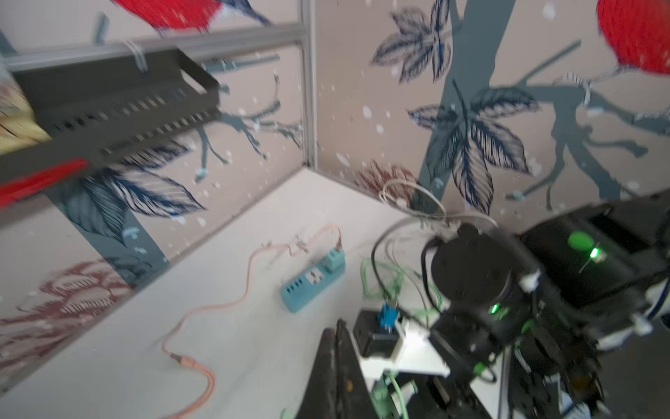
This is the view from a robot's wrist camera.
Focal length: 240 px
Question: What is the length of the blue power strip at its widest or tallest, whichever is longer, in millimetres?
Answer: 158

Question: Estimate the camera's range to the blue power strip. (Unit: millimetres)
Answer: 517

